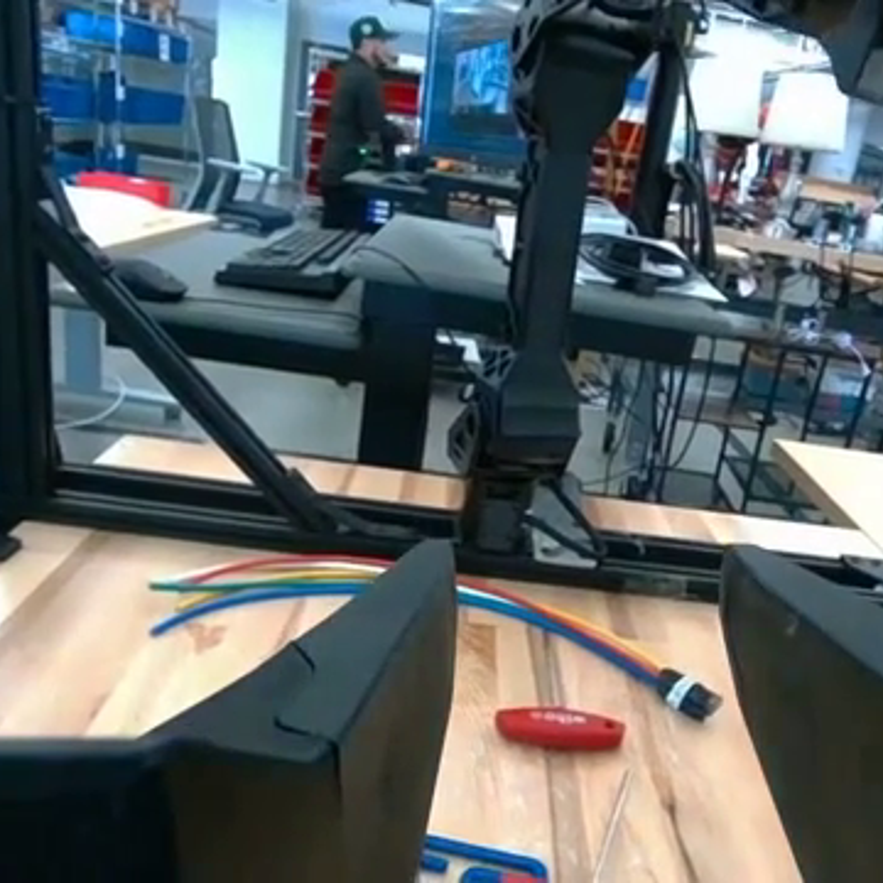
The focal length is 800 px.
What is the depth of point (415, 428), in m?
1.001
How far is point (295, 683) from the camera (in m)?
0.066
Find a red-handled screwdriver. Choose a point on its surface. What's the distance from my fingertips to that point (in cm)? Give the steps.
Where the fingertips would meet: pixel (595, 581), depth ≈ 10.9 cm
Red-handled screwdriver: pixel (548, 727), depth ≈ 46.6 cm
Ahead = object depth − fingertip depth = 46.6 − 10.9 = 35.7 cm
Right of the fingertips ≈ 0.7 cm
Down from the fingertips ≈ 14.7 cm
Distance = √(ahead² + right² + down²) = √(35.7² + 0.7² + 14.7²) = 38.6 cm
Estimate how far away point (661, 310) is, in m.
0.940
